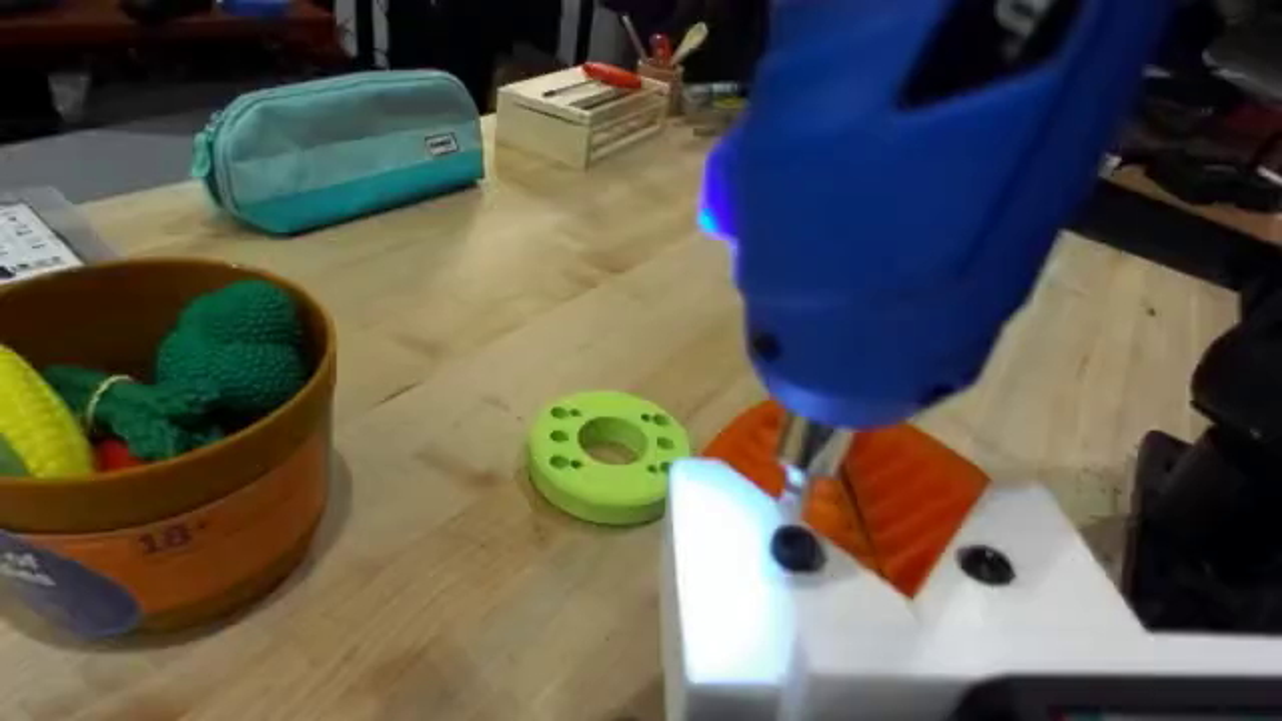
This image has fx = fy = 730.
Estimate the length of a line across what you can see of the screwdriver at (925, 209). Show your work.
Actual size ≈ 4.3 cm
Opposite edges: (738, 122), (1043, 264)
Apparent size = sqrt((1043 - 738)^2 + (264 - 122)^2) = 336 px
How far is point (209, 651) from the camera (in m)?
0.276
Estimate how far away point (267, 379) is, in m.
0.288
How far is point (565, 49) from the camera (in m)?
2.212
